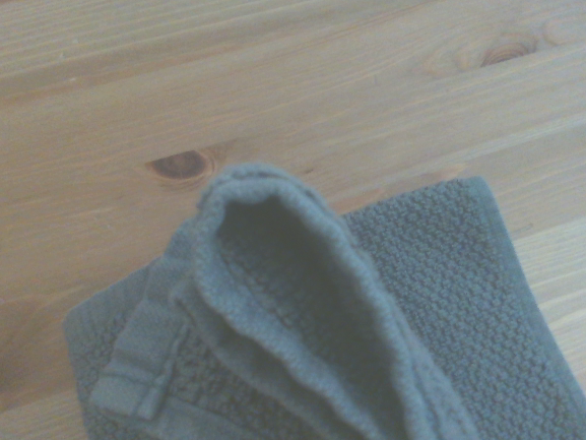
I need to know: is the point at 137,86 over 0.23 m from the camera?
Yep.
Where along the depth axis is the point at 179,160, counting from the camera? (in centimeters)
29.7 cm.
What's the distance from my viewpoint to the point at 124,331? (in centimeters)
24.8 cm.
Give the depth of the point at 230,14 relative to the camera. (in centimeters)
32.4 cm.
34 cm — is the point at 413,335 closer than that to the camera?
Yep.
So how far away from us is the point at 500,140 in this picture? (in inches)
12.3 in.
